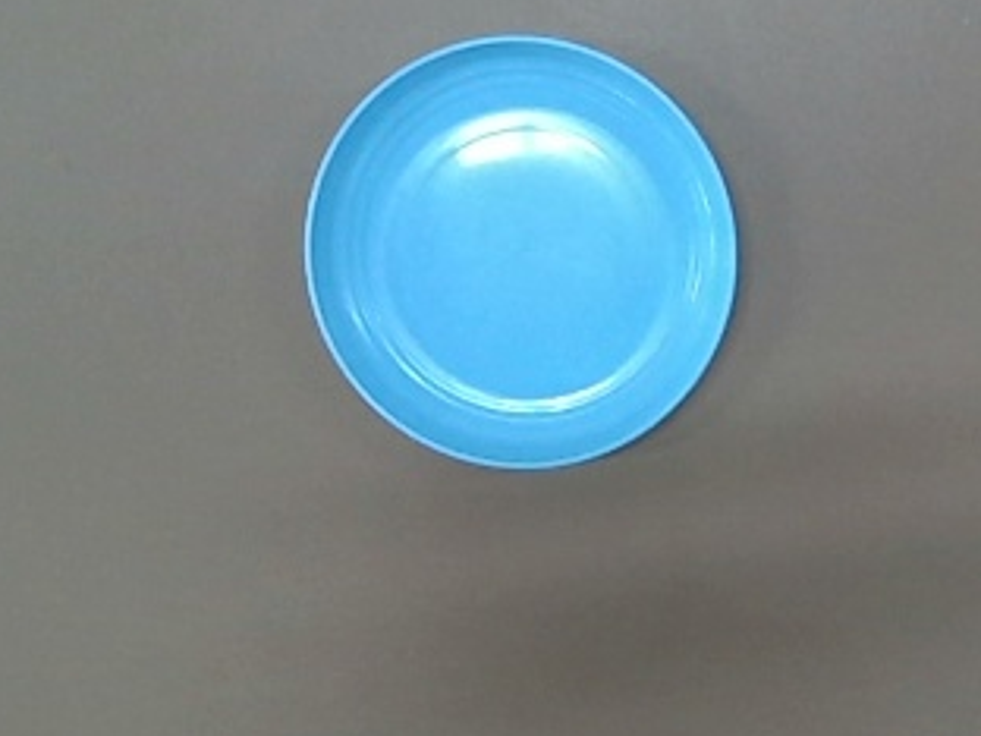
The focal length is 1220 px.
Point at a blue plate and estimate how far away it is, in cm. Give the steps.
Position in the image: (520, 215)
Edges: (520, 36), (520, 467)
Span in the image = 467 - 36 = 431 px
Real span ≈ 19.8 cm
Depth = focal length × real span / span in the image = 1220 × 19.8 / 431 = 56.0 cm
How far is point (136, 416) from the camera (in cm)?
59.8
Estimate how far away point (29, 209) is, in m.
0.584
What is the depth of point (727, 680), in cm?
60.4
